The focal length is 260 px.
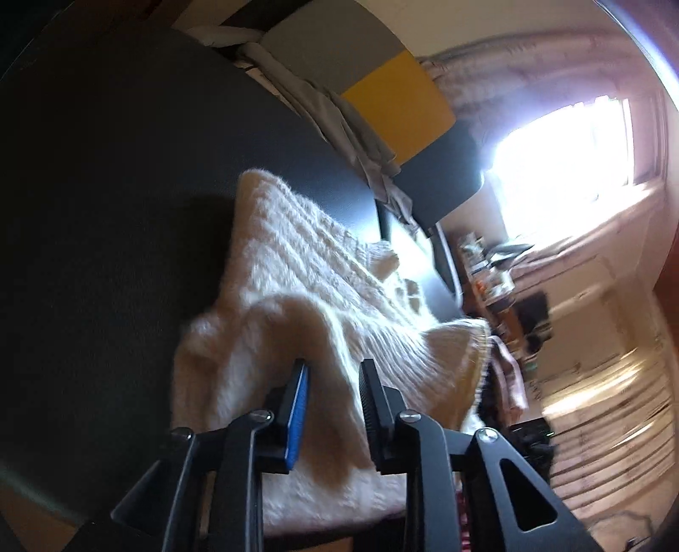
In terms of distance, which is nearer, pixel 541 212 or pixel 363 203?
pixel 363 203

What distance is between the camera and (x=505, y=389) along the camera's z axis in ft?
1.660

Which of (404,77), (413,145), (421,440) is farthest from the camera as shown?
(413,145)

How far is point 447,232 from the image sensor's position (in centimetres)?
152.2

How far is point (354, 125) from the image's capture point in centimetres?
72.6

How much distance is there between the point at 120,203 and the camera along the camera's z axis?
11.9 cm

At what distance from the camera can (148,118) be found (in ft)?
0.481

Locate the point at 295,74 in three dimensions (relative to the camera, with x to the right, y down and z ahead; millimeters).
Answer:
(-125, -729, 628)

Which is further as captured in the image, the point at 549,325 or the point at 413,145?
the point at 549,325

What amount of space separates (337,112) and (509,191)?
1306mm

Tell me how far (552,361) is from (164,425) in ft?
11.093

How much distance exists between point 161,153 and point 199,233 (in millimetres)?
82

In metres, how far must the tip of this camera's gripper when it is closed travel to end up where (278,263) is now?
0.076

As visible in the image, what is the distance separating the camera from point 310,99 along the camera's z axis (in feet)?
1.931

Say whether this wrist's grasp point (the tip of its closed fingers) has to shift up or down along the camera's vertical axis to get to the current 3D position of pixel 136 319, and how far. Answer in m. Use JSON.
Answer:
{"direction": "up", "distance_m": 0.022}

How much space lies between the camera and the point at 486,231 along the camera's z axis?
1.518 meters

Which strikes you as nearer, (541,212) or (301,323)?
(301,323)

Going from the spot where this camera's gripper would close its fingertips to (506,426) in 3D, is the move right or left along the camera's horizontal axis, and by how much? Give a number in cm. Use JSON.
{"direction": "right", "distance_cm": 42.0}

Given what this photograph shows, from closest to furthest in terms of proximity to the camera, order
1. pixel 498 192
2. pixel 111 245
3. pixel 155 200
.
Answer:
1. pixel 111 245
2. pixel 155 200
3. pixel 498 192

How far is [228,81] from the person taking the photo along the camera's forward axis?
0.846 ft

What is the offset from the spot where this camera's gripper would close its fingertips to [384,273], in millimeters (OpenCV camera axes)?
(62, -61, 180)

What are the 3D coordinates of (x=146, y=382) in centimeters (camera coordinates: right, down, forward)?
(-9.8, 4.5, 10.5)

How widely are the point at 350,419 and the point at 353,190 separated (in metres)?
0.380

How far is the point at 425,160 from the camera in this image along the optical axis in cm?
92.2

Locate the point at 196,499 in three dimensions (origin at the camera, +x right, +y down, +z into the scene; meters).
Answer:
(-0.038, 0.057, 0.048)

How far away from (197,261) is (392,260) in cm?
23.8

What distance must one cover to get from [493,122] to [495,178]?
1.725 feet
